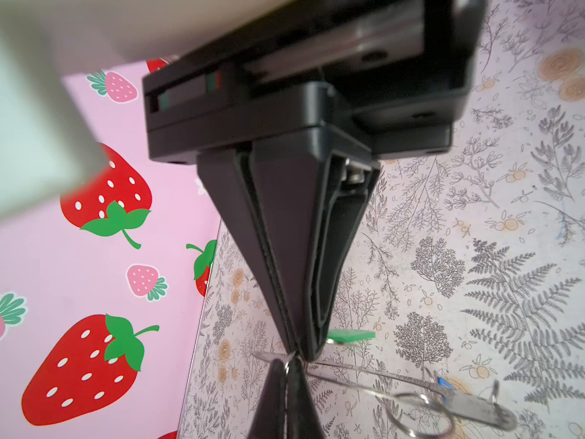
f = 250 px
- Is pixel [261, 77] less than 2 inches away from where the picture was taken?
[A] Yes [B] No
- B
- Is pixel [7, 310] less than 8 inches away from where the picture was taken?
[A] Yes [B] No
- B
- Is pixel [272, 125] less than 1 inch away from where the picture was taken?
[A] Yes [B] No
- B
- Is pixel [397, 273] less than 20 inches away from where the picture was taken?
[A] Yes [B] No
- A
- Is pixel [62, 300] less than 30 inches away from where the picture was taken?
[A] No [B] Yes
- B
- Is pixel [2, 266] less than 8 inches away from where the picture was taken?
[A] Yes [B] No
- B
